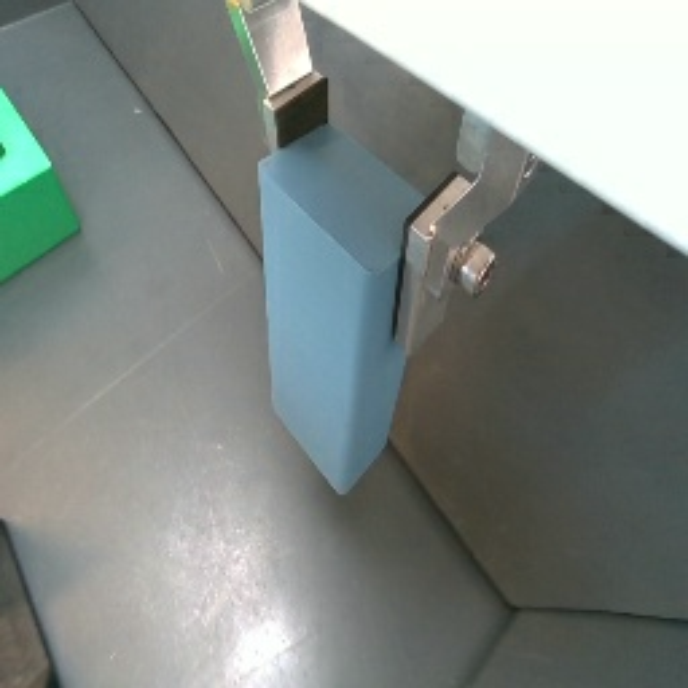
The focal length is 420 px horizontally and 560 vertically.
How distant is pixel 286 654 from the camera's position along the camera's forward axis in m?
0.229

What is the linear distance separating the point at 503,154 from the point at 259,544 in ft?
0.714

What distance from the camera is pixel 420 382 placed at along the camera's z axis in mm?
261

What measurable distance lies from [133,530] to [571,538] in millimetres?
248

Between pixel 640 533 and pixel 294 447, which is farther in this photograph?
pixel 294 447

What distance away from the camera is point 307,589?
0.243 m

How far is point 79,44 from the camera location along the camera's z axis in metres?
0.449

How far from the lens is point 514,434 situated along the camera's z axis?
23.2 centimetres

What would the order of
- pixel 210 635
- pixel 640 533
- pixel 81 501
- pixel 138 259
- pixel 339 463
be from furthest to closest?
pixel 138 259
pixel 81 501
pixel 210 635
pixel 640 533
pixel 339 463

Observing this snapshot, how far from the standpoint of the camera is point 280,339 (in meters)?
0.163

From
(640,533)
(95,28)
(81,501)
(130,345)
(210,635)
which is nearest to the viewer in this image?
(640,533)

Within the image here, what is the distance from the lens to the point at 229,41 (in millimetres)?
341

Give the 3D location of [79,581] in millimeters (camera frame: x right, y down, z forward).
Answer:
(-147, 102, 237)

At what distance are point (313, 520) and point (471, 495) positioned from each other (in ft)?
0.315

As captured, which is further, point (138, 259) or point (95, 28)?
point (95, 28)

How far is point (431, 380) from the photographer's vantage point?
0.257 m

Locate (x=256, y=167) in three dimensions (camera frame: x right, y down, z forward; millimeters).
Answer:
(-63, -104, 331)

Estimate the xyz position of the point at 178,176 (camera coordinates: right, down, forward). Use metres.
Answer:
(-0.142, -0.113, 0.376)

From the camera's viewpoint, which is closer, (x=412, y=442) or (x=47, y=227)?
(x=412, y=442)

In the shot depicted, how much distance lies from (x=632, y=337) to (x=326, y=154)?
16.8cm

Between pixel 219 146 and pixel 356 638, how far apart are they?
0.977 feet

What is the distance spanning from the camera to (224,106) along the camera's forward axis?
34.8 cm

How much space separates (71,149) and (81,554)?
284 mm
